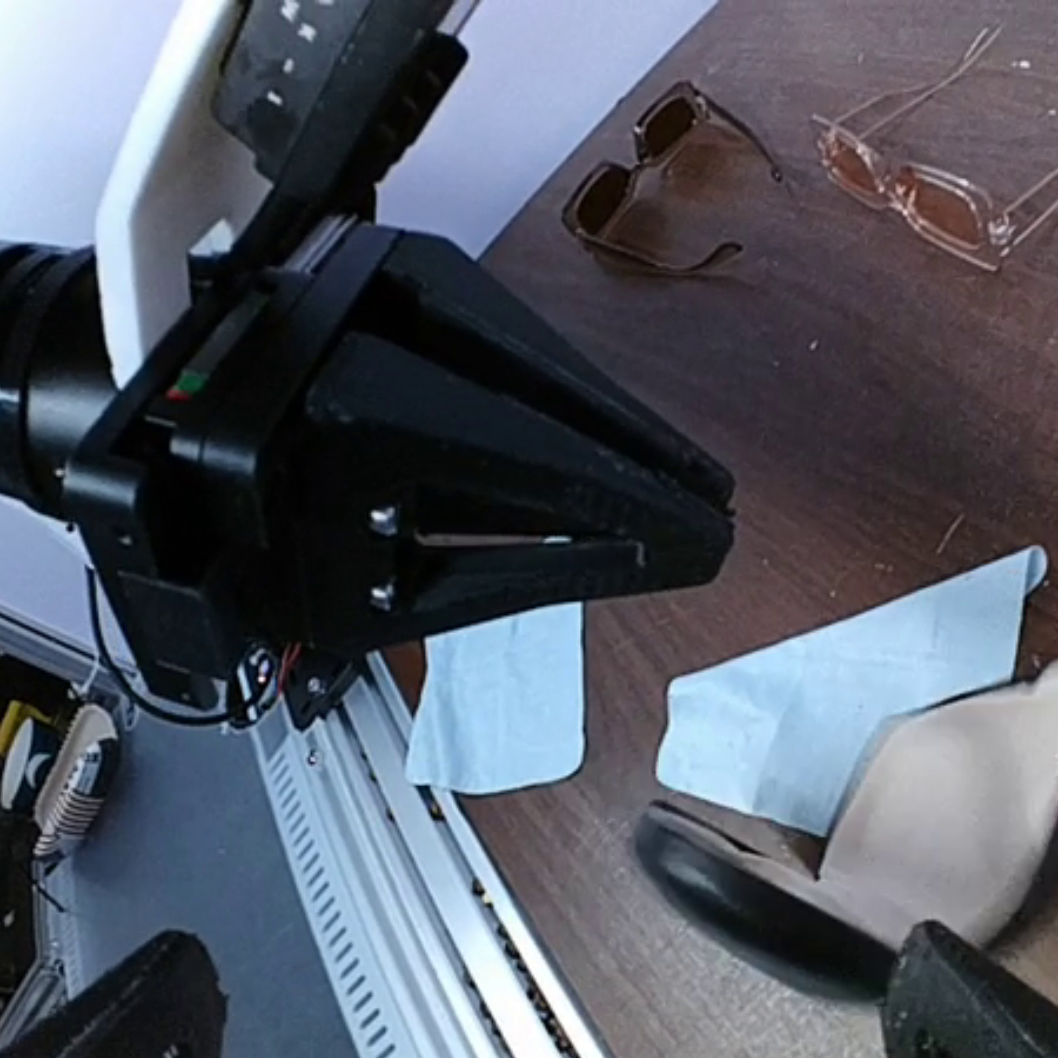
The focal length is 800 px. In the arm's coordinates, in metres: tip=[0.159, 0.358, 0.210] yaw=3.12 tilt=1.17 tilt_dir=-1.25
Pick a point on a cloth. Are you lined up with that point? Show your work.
Cloth: pixel (769, 727)
Going straight down, the gripper lands at: (924, 995)
Error right in the image ≈ -0.040 m
Error up in the image ≈ 0.113 m
Image right, in the arm's axes = (cos(yaw), sin(yaw)) = (cos(3.12), sin(3.12)) = (-1.000, 0.022)
Image up, in the arm's axes = (-sin(yaw), cos(yaw)) = (-0.022, -1.000)
Move = error right × image right + error up × image up = -0.040 × (-1.000, 0.022) + 0.113 × (-0.022, -1.000) = (0.038, -0.114) m
Target = tip + move = (0.159, 0.358) + (0.038, -0.114) = (0.197, 0.244) m
Distance to move = √(0.038² + (-0.114)²) = 0.120 m
Lined up (within 0.02 m)? 0.120 ≥ 0.02, so no
